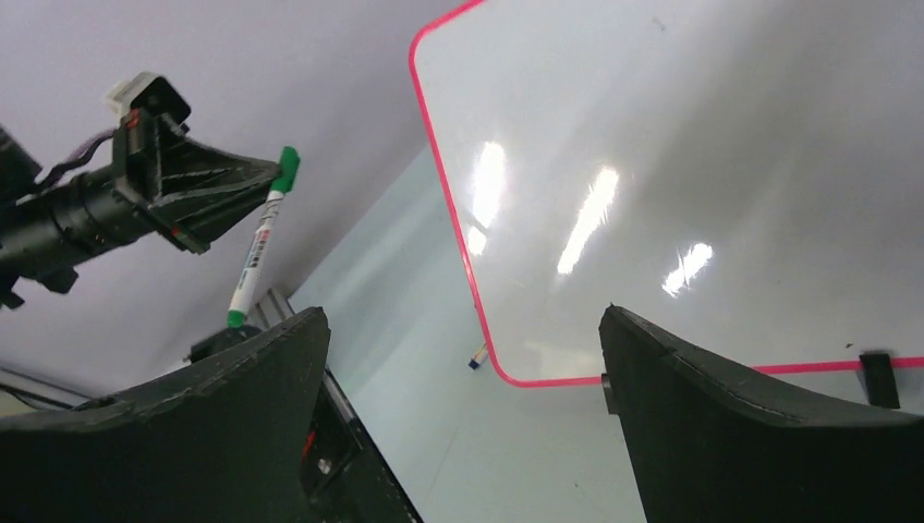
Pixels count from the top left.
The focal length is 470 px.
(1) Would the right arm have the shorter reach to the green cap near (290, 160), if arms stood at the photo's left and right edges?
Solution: no
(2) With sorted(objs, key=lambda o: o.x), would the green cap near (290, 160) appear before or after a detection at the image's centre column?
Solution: before
